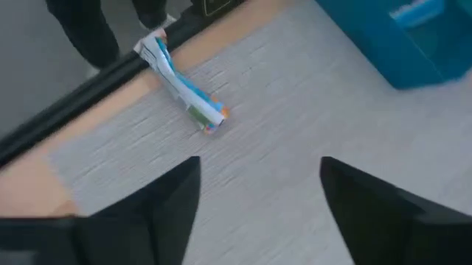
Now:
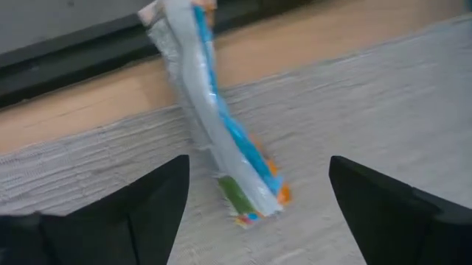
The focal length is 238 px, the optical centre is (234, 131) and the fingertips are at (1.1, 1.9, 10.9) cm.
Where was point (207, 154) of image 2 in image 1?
[179, 100]
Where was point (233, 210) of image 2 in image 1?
[201, 125]
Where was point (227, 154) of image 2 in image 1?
[187, 94]
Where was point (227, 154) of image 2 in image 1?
[187, 95]
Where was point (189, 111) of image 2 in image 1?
[166, 82]
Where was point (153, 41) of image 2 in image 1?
[143, 59]
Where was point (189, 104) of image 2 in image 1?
[165, 79]
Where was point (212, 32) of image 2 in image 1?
[166, 45]
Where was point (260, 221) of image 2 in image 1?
[217, 128]
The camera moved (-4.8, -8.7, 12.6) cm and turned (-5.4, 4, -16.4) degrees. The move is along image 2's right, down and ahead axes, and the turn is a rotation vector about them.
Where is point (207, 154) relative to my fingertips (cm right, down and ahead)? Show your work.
Same point in image 1: (179, 100)
Lens distortion: small
Corrected for the turn = (179, 100) rotated by (5.4, -4, 16.4) degrees = (175, 59)
Disparity in y = 59 - 154 = -95 px
Pixels from centre = 59 - 131 = -72 px
Depth = (focal length * move down - pixels from centre * move ahead) / disparity = (238 * (-8.7) - (-72) * 12.6) / (-95) = (-2070.6 - (-907.2)) / (-95) = -1163.4 / (-95) = 12.2 cm
Right of the camera = (x - centre x) * depth / focal length = (207 - 234) * 12.2 / 238 = -1.4 cm
Down from the camera = (y - centre y) * depth / focal length = (154 - 131) * 12.2 / 238 = 1.2 cm
Offset = (right, down, depth) - fingertips = (-1.4, 1.2, 12.2) - (1.1, 1.9, 10.9) = (-2.5, -0.7, 1.3) cm
Would the fingertips close on that exact spot? maybe
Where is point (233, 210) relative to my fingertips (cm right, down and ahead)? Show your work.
Same point in image 1: (201, 125)
Lens distortion: small
Corrected for the turn = (201, 125) rotated by (5.4, -4, 16.4) degrees = (190, 91)
Disparity in y = 91 - 210 = -119 px
Pixels from centre = 91 - 131 = -40 px
Depth = (focal length * move down - pixels from centre * move ahead) / disparity = (238 * (-8.7) - (-40) * 12.6) / (-119) = (-2070.6 - (-504)) / (-119) = -1566.6 / (-119) = 13.2 cm
Right of the camera = (x - centre x) * depth / focal length = (233 - 234) * 13.2 / 238 = -0.1 cm
Down from the camera = (y - centre y) * depth / focal length = (210 - 131) * 13.2 / 238 = 4.4 cm
Offset = (right, down, depth) - fingertips = (-0.1, 4.4, 13.2) - (1.1, 1.9, 10.9) = (-1.2, 2.5, 2.3) cm
Would the fingertips close on that exact spot? no
